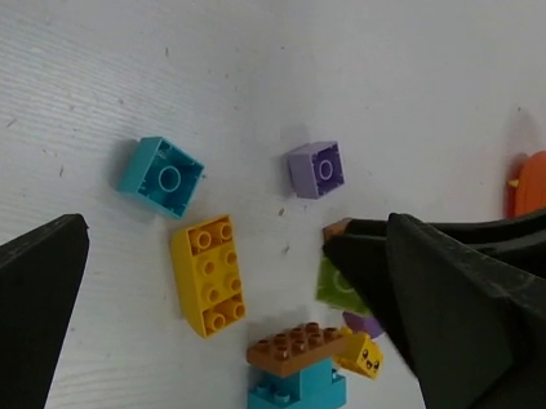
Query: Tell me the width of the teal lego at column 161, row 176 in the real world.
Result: Something like 3.6 cm.
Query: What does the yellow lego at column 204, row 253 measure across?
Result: About 3.4 cm across.
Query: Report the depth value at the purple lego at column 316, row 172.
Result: It's roughly 33.5 cm from the lens.
